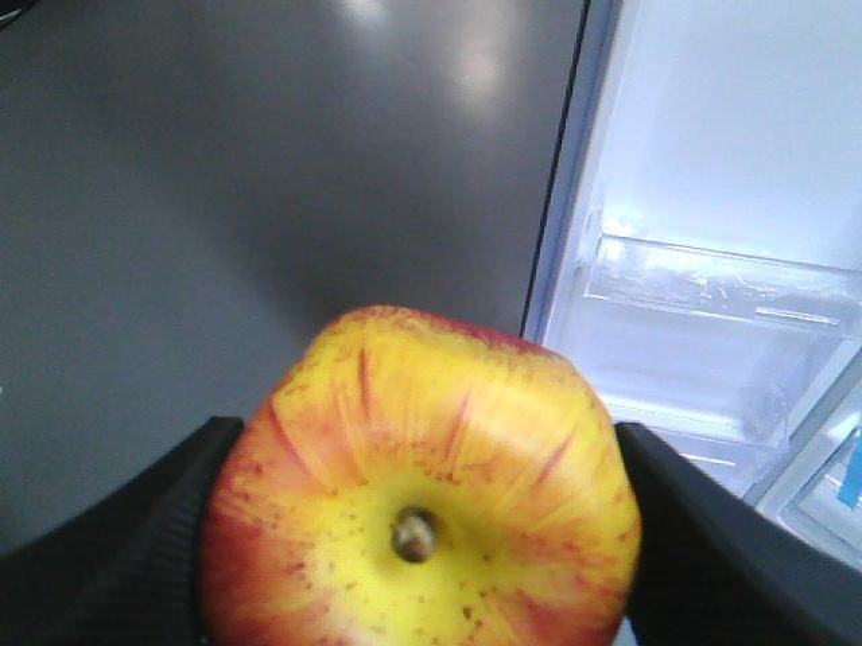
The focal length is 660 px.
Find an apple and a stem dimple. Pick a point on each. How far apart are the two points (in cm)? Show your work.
Apple: at (423, 490), depth ≈ 9.5 cm
Stem dimple: at (414, 532), depth ≈ 9.5 cm
Difference in the image plane ≈ 0.6 cm
Depth difference = 9.5 - 9.5 = 0.0 cm
Distance = sqrt(difference in the image plane^2 + depth difference^2) = sqrt(0.6^2 + 0.0^2) = 0.6 cm
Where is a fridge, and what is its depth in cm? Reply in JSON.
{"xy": [698, 272], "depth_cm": 62.3}
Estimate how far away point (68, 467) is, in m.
1.050
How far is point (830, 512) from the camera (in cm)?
106.0
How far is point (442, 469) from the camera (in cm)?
9.4
